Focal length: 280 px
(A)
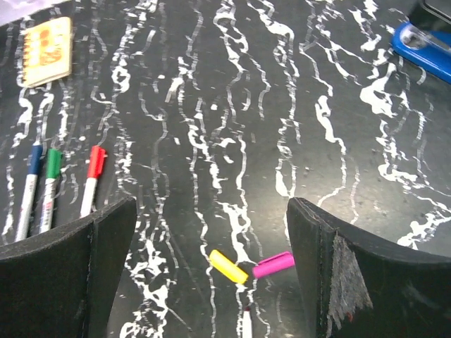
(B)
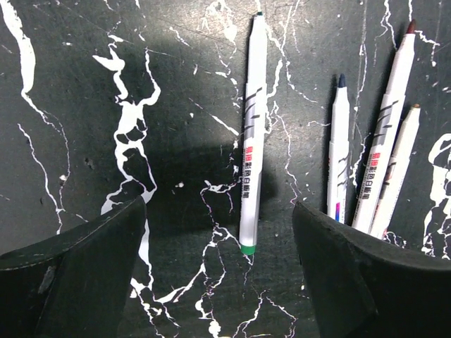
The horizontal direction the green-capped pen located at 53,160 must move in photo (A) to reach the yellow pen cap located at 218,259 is right.
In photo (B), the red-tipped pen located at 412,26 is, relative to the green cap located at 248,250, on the right.
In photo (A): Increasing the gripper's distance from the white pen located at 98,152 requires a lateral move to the right.
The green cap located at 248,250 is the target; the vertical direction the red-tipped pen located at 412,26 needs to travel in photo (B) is down.
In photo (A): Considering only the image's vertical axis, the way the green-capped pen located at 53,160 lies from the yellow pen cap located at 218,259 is up.
